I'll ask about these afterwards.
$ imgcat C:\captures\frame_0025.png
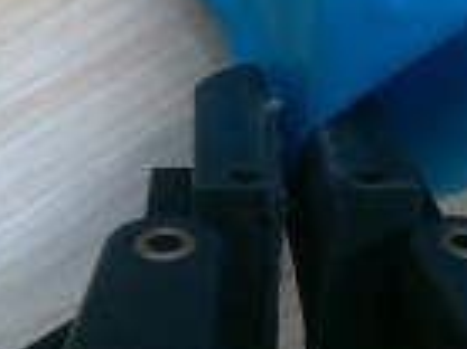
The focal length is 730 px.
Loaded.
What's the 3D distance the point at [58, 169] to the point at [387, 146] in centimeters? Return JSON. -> {"result_cm": 7}
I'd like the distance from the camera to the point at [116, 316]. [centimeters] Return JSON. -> {"result_cm": 6}
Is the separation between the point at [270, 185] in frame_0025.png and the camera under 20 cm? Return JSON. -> {"result": true}
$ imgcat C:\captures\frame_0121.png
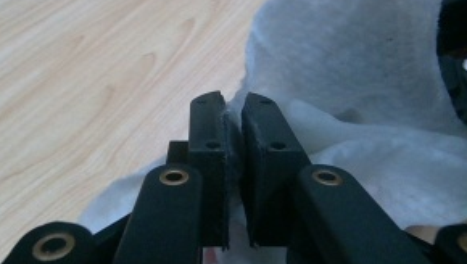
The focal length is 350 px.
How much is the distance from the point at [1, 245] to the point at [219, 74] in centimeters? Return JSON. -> {"result_cm": 17}
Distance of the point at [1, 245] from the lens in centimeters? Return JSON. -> {"result_cm": 18}
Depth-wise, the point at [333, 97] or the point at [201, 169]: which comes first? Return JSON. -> {"result": "point at [201, 169]"}
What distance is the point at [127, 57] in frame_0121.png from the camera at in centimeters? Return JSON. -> {"result_cm": 26}
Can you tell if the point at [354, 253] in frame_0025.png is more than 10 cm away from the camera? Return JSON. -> {"result": false}
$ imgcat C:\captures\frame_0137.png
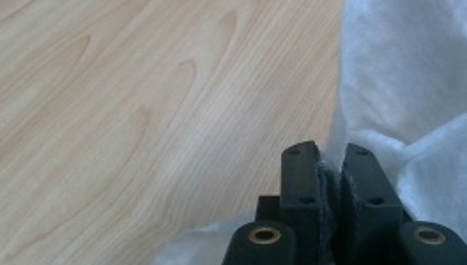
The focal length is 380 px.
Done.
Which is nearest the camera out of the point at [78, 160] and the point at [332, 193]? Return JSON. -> {"result": "point at [332, 193]"}
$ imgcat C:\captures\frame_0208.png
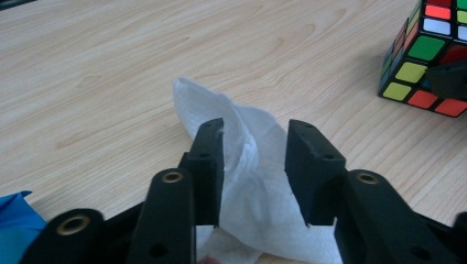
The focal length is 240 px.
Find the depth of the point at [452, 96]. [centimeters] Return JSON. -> {"result_cm": 15}
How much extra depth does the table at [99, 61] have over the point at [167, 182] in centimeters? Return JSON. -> {"result_cm": 16}
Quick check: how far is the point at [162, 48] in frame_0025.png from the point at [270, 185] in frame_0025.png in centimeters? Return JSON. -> {"result_cm": 7}
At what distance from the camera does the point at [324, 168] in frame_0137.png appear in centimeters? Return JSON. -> {"result_cm": 10}
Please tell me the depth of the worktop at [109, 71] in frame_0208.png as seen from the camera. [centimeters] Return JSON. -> {"result_cm": 22}
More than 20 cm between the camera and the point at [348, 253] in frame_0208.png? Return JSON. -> {"result": false}
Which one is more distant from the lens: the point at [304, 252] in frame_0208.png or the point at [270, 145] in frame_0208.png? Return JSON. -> {"result": "point at [270, 145] in frame_0208.png"}
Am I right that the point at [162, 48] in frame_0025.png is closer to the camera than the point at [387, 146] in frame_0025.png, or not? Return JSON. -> {"result": false}
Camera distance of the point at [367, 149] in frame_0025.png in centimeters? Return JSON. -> {"result_cm": 8}
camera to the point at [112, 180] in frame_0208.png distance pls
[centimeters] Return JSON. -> {"result_cm": 16}
